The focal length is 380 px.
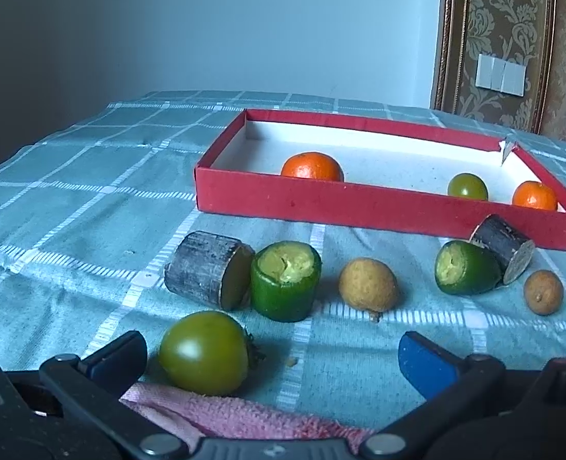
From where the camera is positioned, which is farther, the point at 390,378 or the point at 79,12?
the point at 79,12

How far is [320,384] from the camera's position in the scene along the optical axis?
0.15 meters

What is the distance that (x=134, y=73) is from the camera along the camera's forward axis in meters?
0.83

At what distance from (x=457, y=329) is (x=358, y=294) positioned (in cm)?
5.8

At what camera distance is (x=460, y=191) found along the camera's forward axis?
0.28m

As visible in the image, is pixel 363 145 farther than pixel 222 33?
No

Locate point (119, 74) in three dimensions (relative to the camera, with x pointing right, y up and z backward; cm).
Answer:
(-39.6, 38.2, -82.3)

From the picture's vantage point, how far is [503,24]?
0.79 metres

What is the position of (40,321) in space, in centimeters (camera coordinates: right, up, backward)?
(-12.3, -4.6, -16.2)

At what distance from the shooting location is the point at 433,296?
20.1 centimetres

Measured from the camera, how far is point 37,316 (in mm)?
165

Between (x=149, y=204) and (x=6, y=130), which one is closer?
(x=149, y=204)

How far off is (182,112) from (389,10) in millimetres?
627

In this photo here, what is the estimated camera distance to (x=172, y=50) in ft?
2.68

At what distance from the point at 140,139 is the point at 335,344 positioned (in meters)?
0.35

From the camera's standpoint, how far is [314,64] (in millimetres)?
874

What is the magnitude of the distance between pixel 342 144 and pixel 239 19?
585 mm
